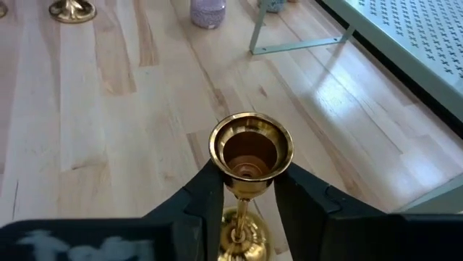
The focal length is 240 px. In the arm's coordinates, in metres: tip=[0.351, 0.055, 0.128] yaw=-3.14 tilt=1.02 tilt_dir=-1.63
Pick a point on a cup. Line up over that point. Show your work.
Cup: pixel (248, 190)
Where the gripper would land: (252, 170)
Offset right in the picture ≈ -0.004 m
Offset up in the picture ≈ -0.014 m
Picture right, in the arm's axes = (cos(yaw), sin(yaw)) = (cos(-3.14), sin(-3.14)) = (-1.000, -0.002)
Picture up, in the arm's axes = (-sin(yaw), cos(yaw)) = (0.002, -1.000)
Move = offset right × picture right + offset up × picture up = -0.004 × (-1.000, -0.002) + (-0.014) × (0.002, -1.000) = (0.004, 0.014) m
New position = tip + move = (0.351, 0.055) + (0.004, 0.014) = (0.355, 0.069) m
Length of the move = √(0.004² + 0.014²) = 0.015 m
Lined up before the move (within 0.02 m)? 0.015 < 0.02, so yes
